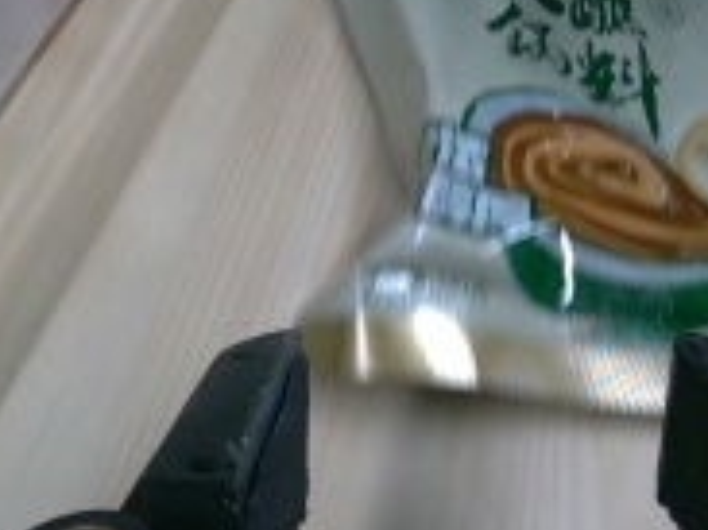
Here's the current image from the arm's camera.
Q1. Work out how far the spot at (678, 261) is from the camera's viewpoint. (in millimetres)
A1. Looks like 162 mm.

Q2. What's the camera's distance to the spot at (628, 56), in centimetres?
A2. Estimated at 20.0 cm.

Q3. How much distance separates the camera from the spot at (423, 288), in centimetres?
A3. Somewhere near 15.1 cm.

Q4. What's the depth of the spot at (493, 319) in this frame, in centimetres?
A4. Maybe 15.0 cm.

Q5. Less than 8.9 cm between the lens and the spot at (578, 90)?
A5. No

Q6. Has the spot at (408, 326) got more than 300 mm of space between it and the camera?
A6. No

